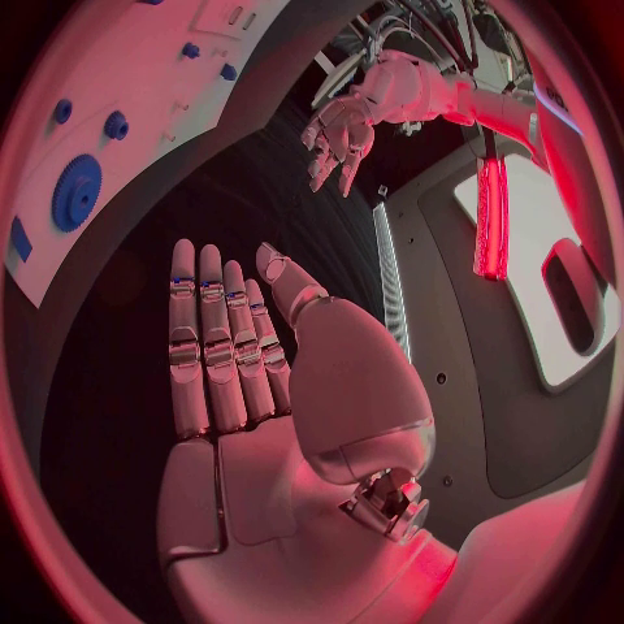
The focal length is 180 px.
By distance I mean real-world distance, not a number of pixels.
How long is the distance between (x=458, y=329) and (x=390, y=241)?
1.249 meters

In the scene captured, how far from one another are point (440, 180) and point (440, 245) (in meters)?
0.998

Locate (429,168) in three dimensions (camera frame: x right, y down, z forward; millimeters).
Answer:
(1853, -1725, 1927)

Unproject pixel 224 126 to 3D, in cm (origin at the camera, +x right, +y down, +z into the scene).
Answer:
(-19.5, -35.1, 30.2)

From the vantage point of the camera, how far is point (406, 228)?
6.153 ft

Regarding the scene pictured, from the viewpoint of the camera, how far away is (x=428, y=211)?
1.703 meters

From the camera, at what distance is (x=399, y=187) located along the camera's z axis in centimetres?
224.7

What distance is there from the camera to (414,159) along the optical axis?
196.4 cm

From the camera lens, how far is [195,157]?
287mm

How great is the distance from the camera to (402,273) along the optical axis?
1687mm

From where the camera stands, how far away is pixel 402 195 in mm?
2136

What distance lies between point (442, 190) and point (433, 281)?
46.11 inches

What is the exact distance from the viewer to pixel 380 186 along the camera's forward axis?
7.560 feet

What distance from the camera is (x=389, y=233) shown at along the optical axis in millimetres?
2074

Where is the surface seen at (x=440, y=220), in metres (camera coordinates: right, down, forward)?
(1.499, -0.818, 1.539)
